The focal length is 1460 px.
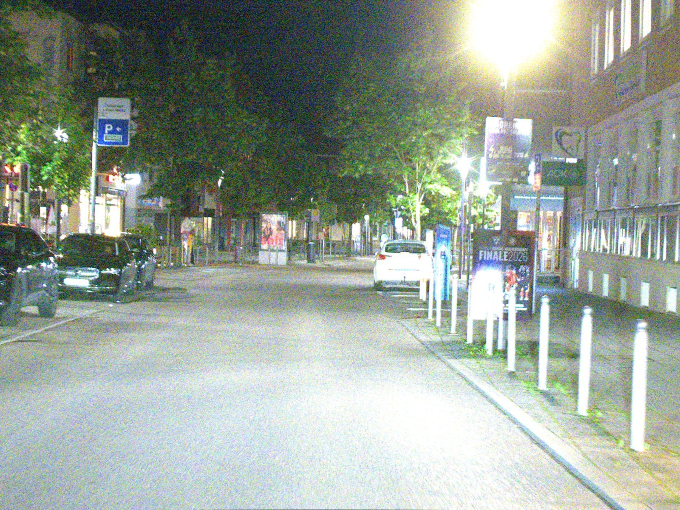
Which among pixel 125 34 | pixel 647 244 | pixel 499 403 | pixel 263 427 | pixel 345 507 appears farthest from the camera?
pixel 125 34

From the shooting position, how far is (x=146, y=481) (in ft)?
29.0

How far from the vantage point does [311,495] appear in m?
8.51

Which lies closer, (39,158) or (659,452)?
(659,452)

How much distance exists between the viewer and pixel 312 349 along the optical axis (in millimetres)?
19596

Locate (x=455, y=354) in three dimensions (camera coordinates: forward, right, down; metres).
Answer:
(19.11, 1.51, 1.29)

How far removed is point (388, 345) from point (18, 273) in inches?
219

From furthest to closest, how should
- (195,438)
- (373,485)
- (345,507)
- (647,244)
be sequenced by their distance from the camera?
(647,244) → (195,438) → (373,485) → (345,507)

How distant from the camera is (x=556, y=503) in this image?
852 centimetres

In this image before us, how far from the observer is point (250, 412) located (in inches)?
490

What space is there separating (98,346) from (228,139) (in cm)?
3984

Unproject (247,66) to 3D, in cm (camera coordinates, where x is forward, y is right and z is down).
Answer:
(5941, -375, -767)

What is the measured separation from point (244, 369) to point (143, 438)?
5711mm

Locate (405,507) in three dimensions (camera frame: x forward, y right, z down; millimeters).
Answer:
(8276, 371, 1421)

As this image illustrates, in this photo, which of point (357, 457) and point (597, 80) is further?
point (597, 80)

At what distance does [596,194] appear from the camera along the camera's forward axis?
41961 millimetres

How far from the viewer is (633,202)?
116 ft

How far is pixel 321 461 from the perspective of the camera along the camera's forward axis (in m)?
9.72

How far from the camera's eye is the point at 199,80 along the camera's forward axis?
56.8m

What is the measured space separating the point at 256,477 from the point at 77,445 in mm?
1728

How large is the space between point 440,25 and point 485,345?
3853 centimetres

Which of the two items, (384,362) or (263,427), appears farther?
(384,362)

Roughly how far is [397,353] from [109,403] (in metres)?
7.45
